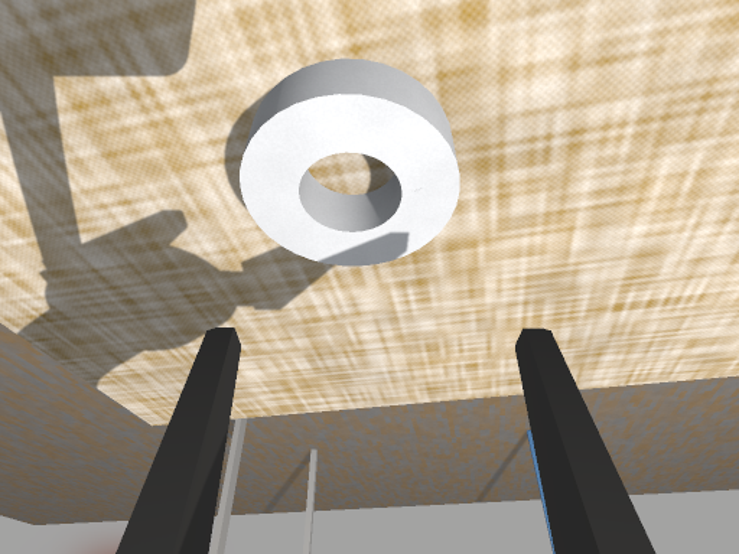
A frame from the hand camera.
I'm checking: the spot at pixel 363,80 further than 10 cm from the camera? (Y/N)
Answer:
Y.
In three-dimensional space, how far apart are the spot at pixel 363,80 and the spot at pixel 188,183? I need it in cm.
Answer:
7.8
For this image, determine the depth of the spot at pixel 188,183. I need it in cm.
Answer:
16.5
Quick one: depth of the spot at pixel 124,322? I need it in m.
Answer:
0.234
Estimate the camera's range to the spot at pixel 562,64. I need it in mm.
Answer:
132
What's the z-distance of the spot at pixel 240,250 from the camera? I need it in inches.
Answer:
7.6
